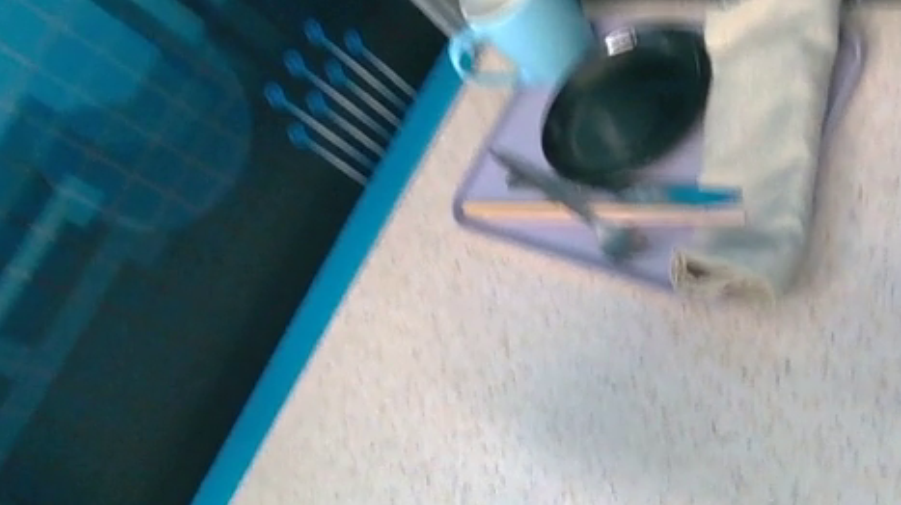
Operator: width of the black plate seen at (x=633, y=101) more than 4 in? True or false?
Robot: True.
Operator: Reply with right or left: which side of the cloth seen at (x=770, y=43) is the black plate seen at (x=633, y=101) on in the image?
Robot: Left.
